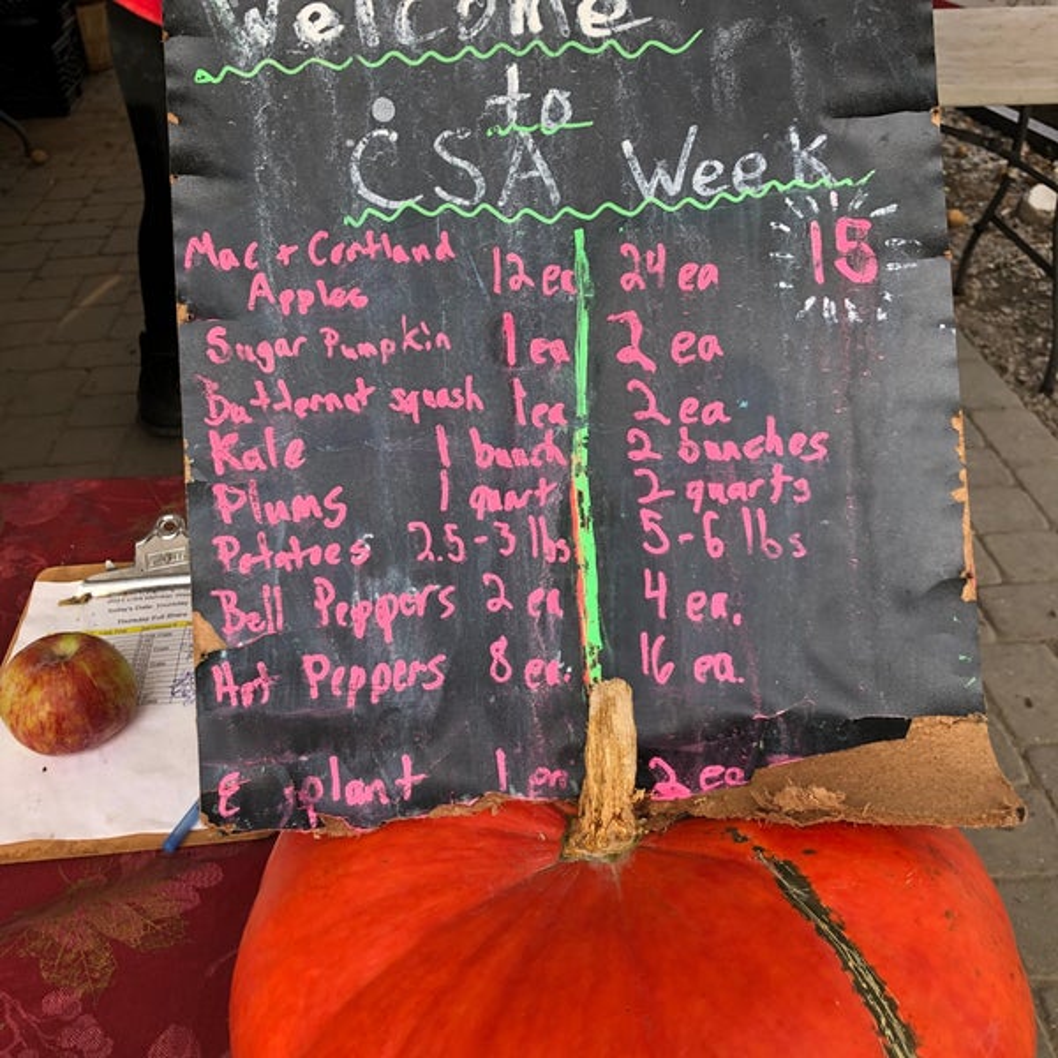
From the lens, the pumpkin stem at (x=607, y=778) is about 94 cm away.
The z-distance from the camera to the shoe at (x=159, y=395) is 245 cm.
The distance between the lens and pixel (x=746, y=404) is 91 cm.
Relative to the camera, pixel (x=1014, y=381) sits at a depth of 259 cm.
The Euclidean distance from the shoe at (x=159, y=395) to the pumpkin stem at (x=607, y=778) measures 166 cm.
